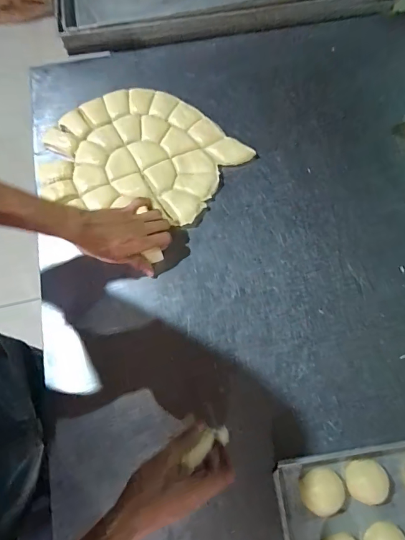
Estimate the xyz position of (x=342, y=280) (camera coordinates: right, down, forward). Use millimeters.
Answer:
(221, 17, 569)

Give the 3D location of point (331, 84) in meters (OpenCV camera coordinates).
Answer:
(0.249, -0.359, 0.691)

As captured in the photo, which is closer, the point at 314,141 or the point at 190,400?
the point at 190,400

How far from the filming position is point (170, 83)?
67.8cm

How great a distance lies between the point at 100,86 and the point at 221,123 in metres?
0.243

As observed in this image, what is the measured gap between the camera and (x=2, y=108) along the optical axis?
5.626 ft

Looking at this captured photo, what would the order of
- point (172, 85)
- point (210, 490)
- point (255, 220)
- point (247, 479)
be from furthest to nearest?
point (172, 85)
point (255, 220)
point (247, 479)
point (210, 490)

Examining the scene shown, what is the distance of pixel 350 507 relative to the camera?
1.515ft

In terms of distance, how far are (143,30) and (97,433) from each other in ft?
2.319

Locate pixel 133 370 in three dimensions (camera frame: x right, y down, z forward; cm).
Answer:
(-10.2, 14.8, 54.7)

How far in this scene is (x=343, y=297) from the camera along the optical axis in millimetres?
560

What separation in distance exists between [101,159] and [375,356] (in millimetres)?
539

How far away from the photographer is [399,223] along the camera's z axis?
0.586 metres

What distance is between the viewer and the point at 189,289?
0.579 m

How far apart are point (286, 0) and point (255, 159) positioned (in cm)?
33.7

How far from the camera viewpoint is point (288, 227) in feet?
1.986

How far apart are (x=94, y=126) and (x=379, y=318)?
574 millimetres

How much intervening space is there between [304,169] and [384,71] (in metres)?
0.276

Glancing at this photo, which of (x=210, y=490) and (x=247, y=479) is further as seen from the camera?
(x=247, y=479)

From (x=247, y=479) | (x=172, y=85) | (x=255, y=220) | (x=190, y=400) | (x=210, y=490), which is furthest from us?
(x=172, y=85)

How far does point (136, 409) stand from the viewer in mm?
528

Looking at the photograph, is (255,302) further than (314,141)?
No

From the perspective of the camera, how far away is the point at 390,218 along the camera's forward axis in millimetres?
590
